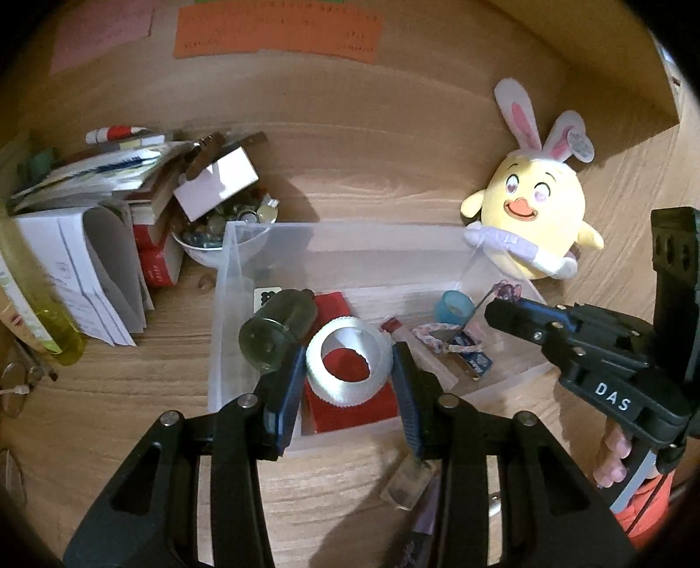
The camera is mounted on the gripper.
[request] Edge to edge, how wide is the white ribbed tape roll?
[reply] Approximately 3.8 cm
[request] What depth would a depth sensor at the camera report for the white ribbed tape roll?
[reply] Approximately 12.9 cm
